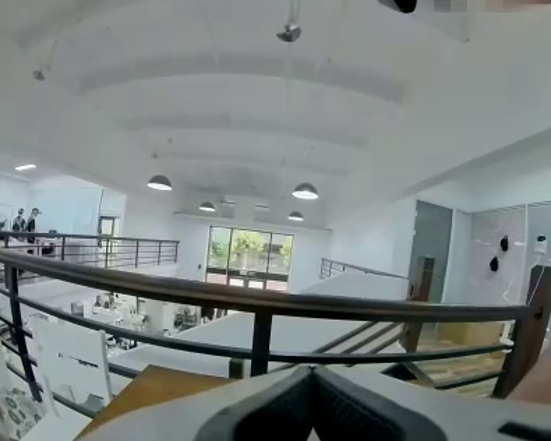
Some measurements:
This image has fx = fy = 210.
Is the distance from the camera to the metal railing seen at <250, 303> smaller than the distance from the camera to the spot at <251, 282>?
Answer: Yes.
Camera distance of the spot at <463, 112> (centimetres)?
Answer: Approximately 161.8 cm.
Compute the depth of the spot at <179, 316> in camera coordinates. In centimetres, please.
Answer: About 741.2 cm from the camera.
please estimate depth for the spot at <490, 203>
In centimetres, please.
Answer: 261.5 cm or so.
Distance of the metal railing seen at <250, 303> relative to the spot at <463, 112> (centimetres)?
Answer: About 262.3 cm, straight-line.
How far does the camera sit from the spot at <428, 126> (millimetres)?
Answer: Depth: 2259 mm.
